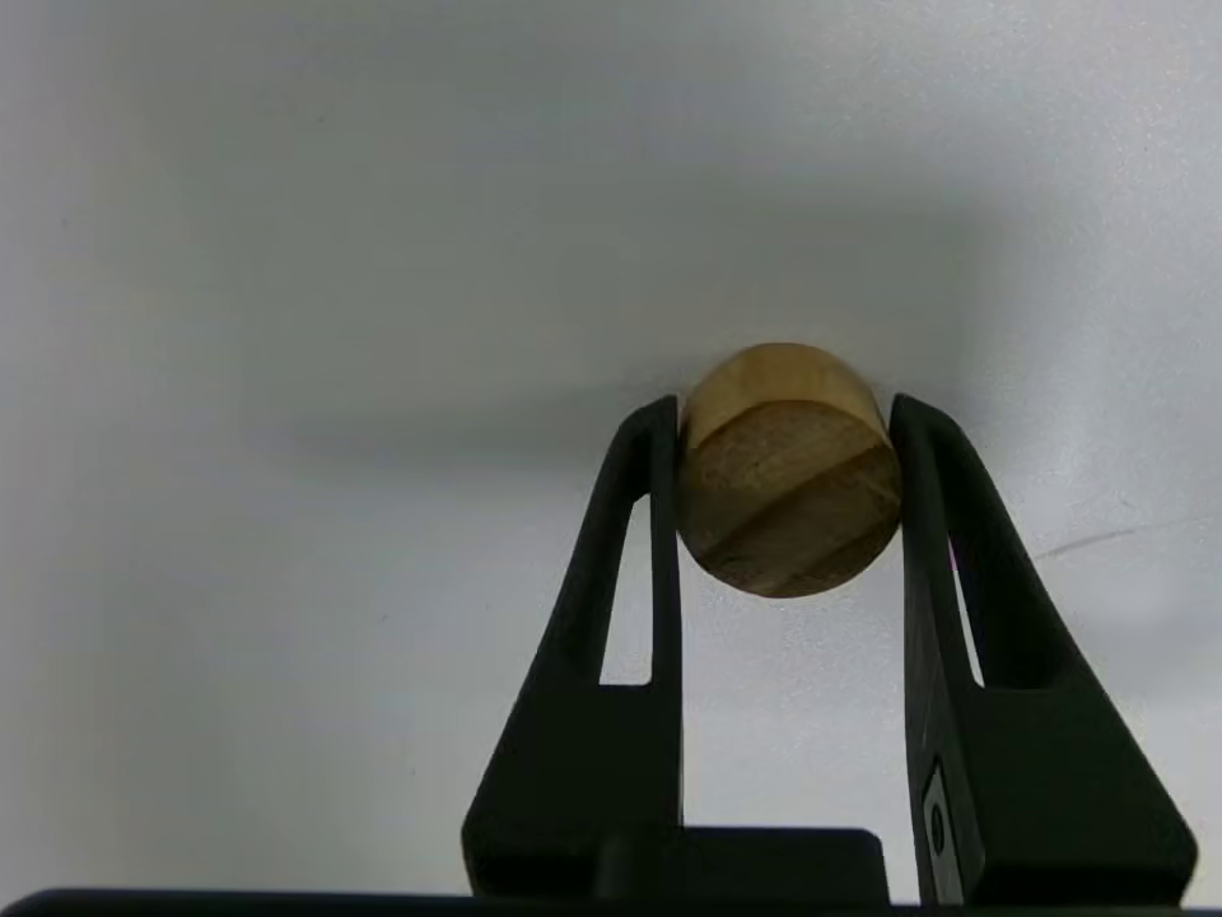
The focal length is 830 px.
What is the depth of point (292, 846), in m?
0.18
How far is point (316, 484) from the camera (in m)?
0.14
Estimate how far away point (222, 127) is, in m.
0.11
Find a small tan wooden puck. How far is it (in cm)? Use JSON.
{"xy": [791, 483], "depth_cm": 10.9}
